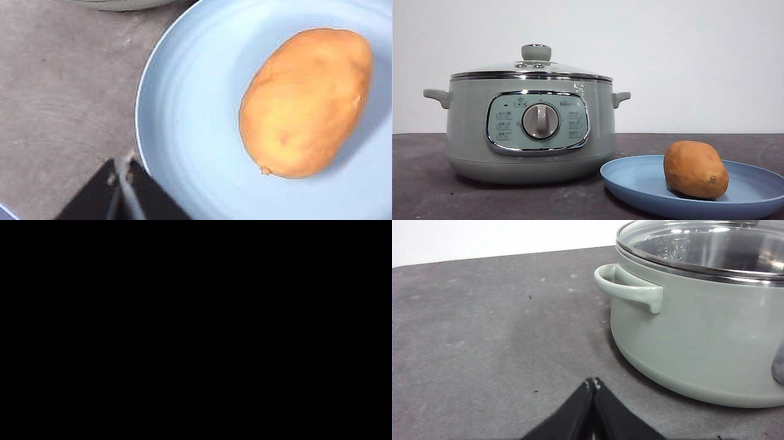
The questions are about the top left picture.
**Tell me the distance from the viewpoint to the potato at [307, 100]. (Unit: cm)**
27.2 centimetres

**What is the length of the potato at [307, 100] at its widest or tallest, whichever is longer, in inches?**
3.7 inches

